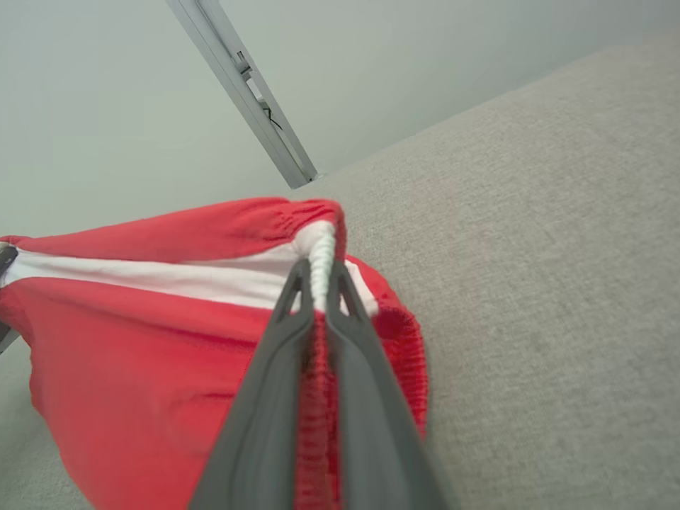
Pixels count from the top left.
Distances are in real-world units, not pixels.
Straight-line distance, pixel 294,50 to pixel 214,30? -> 13.3 centimeters.
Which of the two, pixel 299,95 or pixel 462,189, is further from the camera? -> Pixel 299,95.
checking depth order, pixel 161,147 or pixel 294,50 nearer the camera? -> Pixel 294,50.
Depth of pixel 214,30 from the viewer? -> 54.3 centimeters.
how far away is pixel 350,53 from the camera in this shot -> 56.7 centimeters.
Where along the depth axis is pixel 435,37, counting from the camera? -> 55.3 centimeters.
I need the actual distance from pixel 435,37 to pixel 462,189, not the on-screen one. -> 44.8 centimeters.
